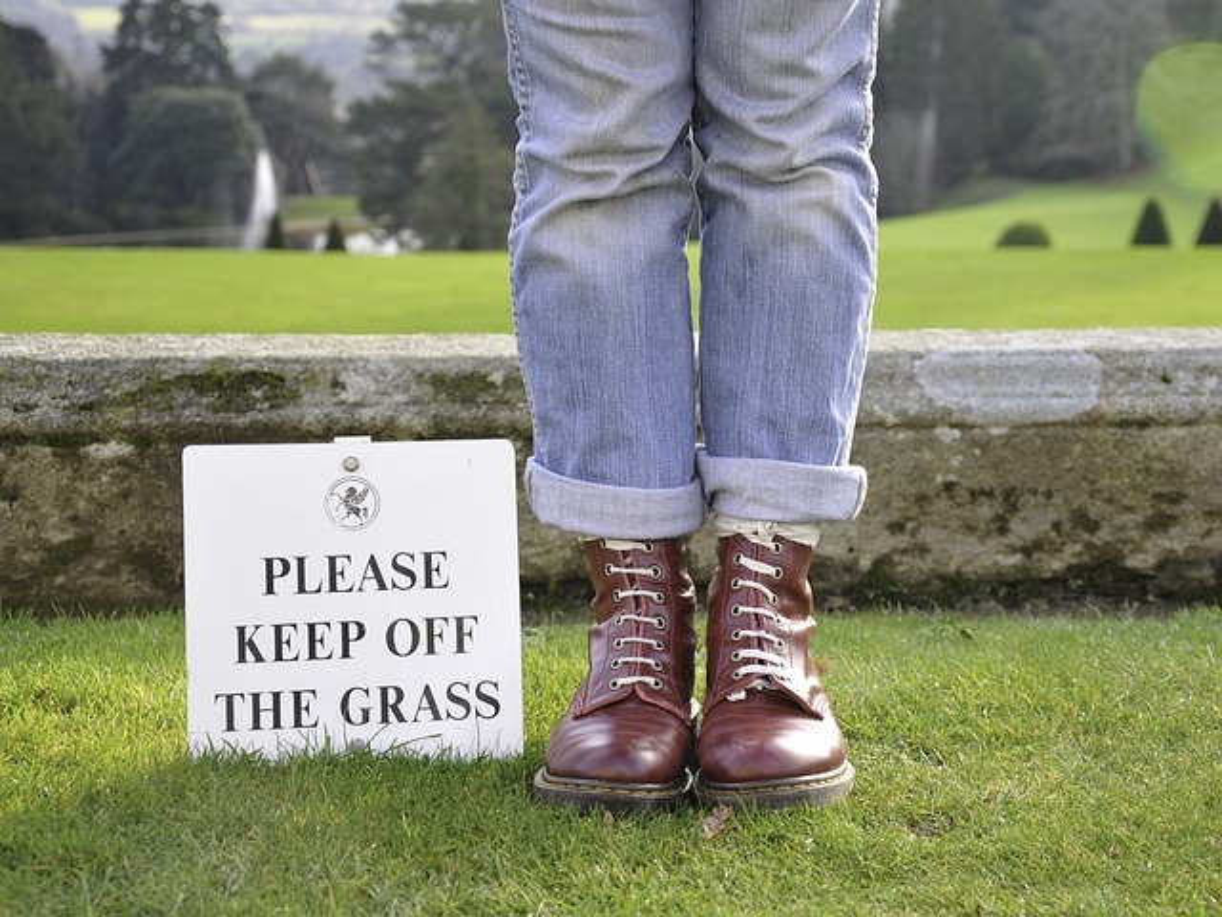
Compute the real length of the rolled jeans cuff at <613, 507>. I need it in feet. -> 0.4 feet
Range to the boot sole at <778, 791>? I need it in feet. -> 4.6 feet
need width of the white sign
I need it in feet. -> 0.8 feet
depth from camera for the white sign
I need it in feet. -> 5.0 feet
